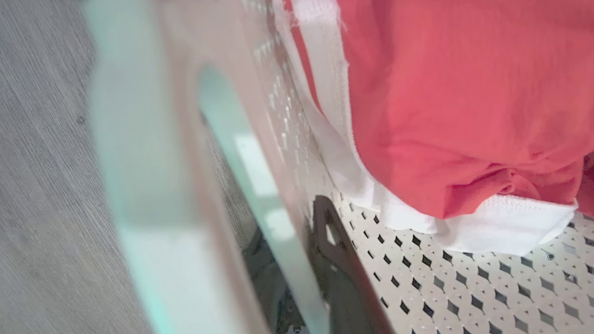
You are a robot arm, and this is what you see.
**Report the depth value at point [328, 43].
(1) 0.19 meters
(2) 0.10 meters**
2

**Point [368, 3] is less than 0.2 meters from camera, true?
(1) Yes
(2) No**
1

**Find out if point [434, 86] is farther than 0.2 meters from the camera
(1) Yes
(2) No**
2

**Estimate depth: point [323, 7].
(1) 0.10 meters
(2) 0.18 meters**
1

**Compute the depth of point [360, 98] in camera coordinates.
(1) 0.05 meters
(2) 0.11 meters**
2

